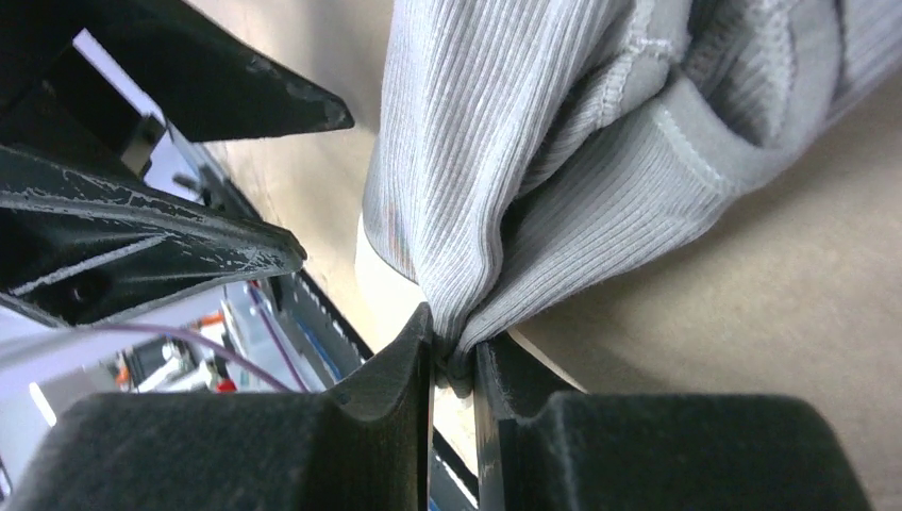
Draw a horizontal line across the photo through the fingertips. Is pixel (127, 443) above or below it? Below
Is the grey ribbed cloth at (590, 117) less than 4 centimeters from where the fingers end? No
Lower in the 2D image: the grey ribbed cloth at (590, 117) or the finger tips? The finger tips
